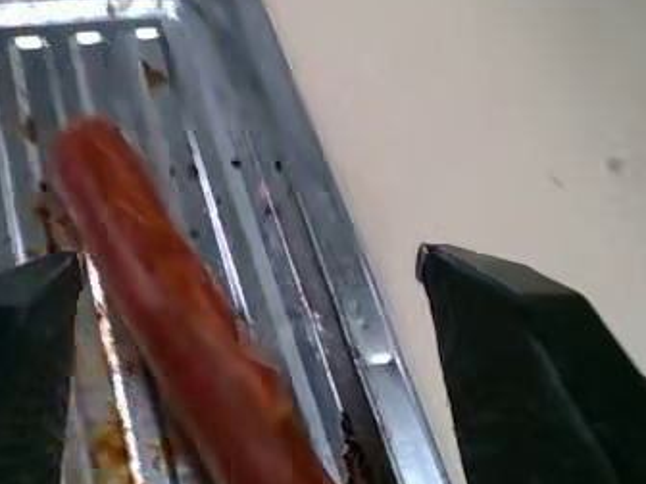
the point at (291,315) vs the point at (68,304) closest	the point at (68,304)
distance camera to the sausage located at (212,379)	11.9cm
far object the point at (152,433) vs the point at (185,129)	the point at (185,129)
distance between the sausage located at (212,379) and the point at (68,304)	2.7cm
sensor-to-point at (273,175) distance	14.6cm
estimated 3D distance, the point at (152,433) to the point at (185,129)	5.9cm
